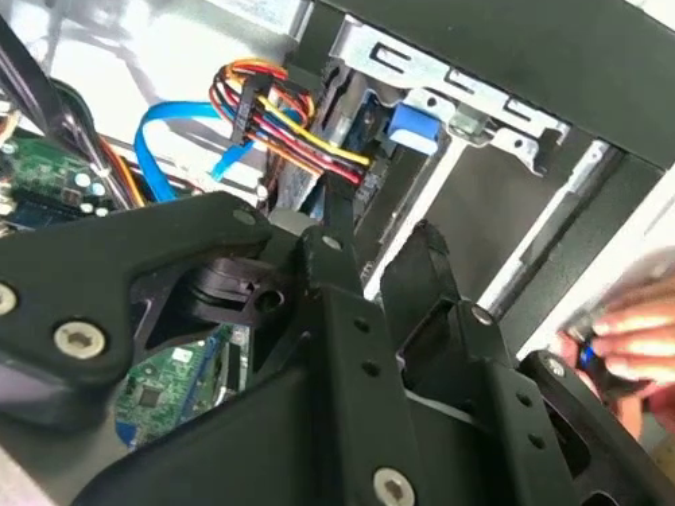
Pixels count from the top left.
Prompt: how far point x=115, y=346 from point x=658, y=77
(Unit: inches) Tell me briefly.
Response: ~6.7 inches

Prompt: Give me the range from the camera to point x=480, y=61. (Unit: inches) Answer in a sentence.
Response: Its depth is about 6.1 inches.

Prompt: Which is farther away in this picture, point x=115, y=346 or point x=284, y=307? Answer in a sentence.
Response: I think point x=284, y=307.

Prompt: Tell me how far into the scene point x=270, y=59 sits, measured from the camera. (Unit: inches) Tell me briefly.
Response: Estimated at 12.4 inches.

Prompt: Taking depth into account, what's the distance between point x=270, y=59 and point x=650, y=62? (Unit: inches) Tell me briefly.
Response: Approximately 8.3 inches.

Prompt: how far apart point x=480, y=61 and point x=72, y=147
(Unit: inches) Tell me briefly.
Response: About 7.7 inches apart.

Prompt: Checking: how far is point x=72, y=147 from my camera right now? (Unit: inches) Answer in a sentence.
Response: It's roughly 10.0 inches from the lens.

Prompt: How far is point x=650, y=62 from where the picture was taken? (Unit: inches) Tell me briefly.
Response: Looks like 6.3 inches.

